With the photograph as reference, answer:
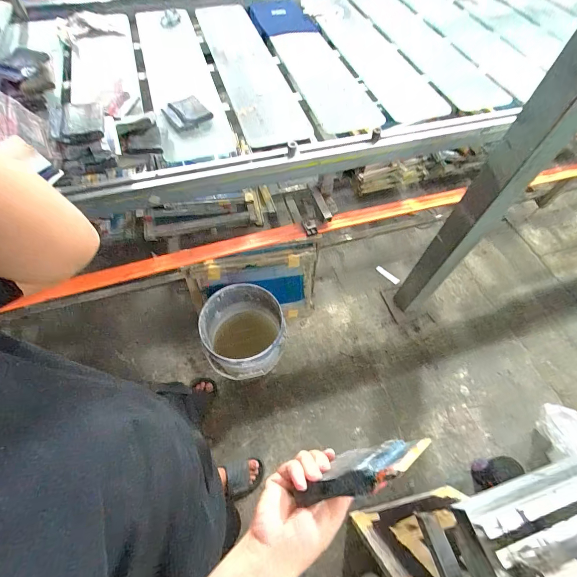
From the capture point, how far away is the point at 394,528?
93.9 cm

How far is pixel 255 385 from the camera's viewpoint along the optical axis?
4.335 ft

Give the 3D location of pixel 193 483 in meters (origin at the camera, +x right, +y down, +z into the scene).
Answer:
(-0.117, 0.240, 0.386)

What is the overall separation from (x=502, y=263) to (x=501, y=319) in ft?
1.111

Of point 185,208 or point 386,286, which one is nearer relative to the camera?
point 185,208

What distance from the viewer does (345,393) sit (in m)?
1.299

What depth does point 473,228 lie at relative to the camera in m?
1.038

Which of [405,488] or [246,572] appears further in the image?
[405,488]

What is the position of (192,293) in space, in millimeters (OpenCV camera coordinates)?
(-396, 22, 1295)

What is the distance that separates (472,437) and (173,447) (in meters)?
1.299

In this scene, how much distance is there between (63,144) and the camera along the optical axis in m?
0.682

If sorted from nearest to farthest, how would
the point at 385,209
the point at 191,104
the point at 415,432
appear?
the point at 191,104
the point at 385,209
the point at 415,432

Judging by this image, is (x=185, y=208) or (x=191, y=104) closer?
(x=191, y=104)

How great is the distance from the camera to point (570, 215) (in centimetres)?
193.1

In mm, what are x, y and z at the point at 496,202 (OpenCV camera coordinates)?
(625, -260, 944)

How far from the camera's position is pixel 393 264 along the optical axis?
5.663 ft

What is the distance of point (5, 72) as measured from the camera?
81.6cm

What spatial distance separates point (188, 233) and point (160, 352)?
1.720 ft

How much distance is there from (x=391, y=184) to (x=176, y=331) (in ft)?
4.236

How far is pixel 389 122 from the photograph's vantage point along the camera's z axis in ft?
3.388

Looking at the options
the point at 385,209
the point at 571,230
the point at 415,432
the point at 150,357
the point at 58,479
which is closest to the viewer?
the point at 58,479

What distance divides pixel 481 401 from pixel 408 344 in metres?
0.356

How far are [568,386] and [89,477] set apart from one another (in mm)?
1781
